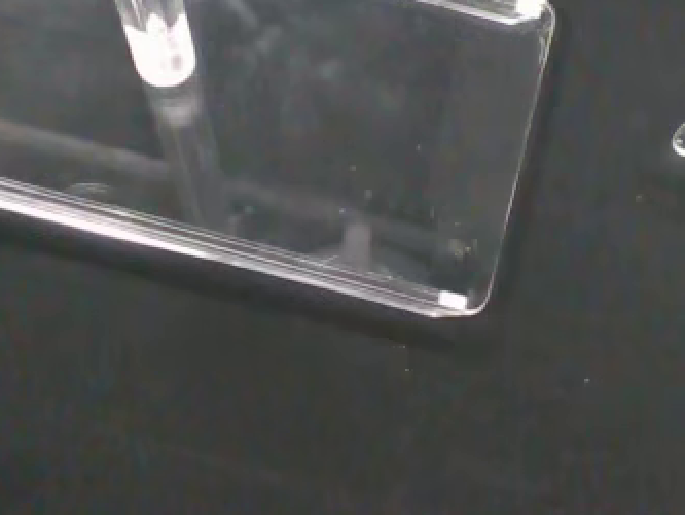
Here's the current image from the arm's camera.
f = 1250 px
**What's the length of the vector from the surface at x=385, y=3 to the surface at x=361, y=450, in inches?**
5.0 in

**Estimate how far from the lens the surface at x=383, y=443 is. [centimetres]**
31.3 cm

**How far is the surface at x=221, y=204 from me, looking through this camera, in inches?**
13.1 in

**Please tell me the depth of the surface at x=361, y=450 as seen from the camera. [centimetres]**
31.3 cm

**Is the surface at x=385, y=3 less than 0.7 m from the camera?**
yep

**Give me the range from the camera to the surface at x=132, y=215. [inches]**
13.1 in

